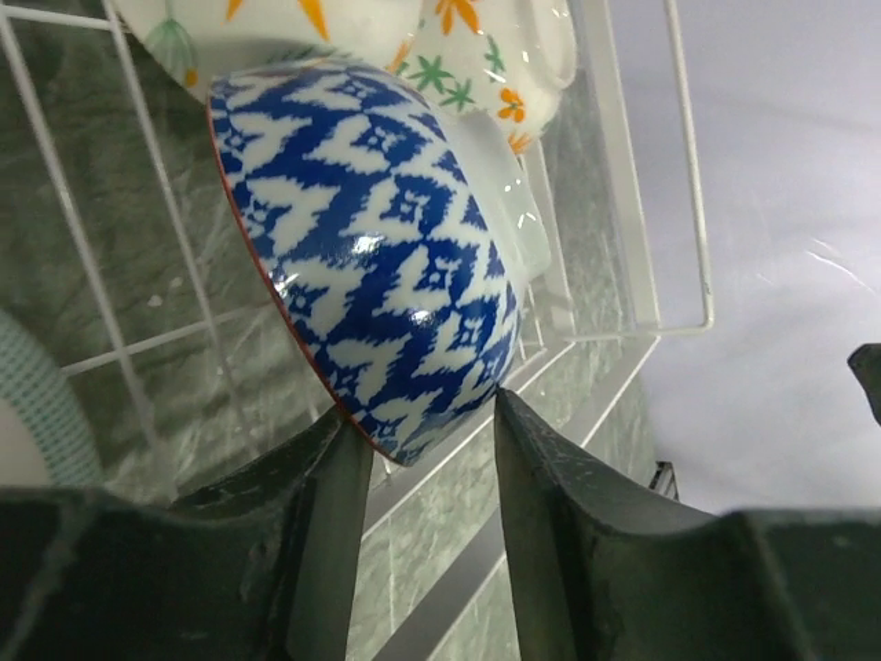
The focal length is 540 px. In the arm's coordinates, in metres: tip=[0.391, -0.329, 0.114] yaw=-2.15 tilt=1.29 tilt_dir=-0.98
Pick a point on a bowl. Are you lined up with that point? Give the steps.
Bowl: at (387, 212)
Spot straight below the gripper: (237, 414)
Gap right in the image ≈ -0.049 m, after correcting for the viewing angle (in raw pixels, the point is right of the landing spot)
Gap up in the image ≈ 0.033 m
Image right, in the arm's axes = (cos(yaw), sin(yaw)) = (cos(-2.15), sin(-2.15)) = (-0.547, -0.837)
Image up, in the arm's axes = (-sin(yaw), cos(yaw)) = (0.837, -0.547)
Move = gap right × image right + gap up × image up = -0.049 × (-0.547, -0.837) + 0.033 × (0.837, -0.547) = (0.054, 0.023) m
Target = tip + move = (0.391, -0.329) + (0.054, 0.023) = (0.445, -0.306) m
Length of the move = √(0.054² + 0.023²) = 0.059 m
Lined up (within 0.02 m)? 0.059 ≥ 0.02, so no
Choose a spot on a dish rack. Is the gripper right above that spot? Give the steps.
Dish rack: at (555, 327)
Spot straight below the gripper: (237, 414)
Gap right in the image ≈ 0.203 m
Gap up in the image ≈ 0.067 m
Image right, in the arm's axes = (cos(yaw), sin(yaw)) = (cos(-2.15), sin(-2.15)) = (-0.547, -0.837)
Image up, in the arm's axes = (-sin(yaw), cos(yaw)) = (0.837, -0.547)
Move = gap right × image right + gap up × image up = 0.203 × (-0.547, -0.837) + 0.067 × (0.837, -0.547) = (-0.055, -0.207) m
Target = tip + move = (0.391, -0.329) + (-0.055, -0.207) = (0.336, -0.536) m
Length of the move = √((-0.055)² + (-0.207)²) = 0.214 m
Lined up (within 0.02 m)? 0.214 ≥ 0.02, so no
